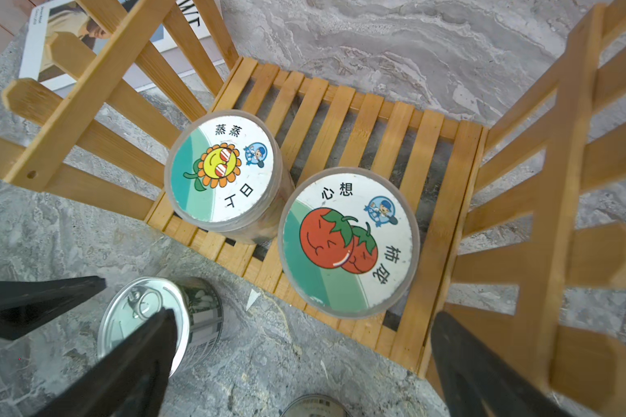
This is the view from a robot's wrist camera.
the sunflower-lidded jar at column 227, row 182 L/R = left
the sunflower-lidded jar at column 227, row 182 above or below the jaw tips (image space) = above
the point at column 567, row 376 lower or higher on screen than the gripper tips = lower
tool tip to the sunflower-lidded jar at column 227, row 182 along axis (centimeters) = 9.9
